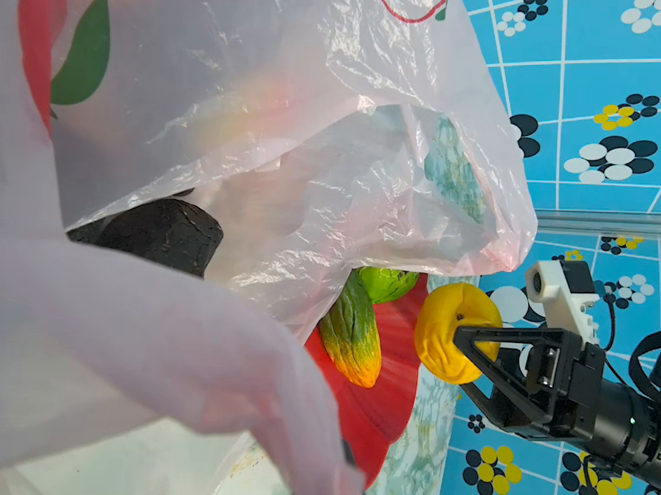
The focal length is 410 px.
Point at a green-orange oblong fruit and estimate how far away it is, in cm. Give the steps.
Pixel: (350, 335)
Edges: (320, 338), (377, 326)
Span in pixels = √((377 - 320)² + (338 - 326)²) = 58 px
True span ≈ 5.2 cm
Depth = focal length × true span / span in pixels = 410 × 5.2 / 58 = 36.8 cm
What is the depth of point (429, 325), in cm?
34.3
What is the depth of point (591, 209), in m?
0.84
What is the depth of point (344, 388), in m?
0.42
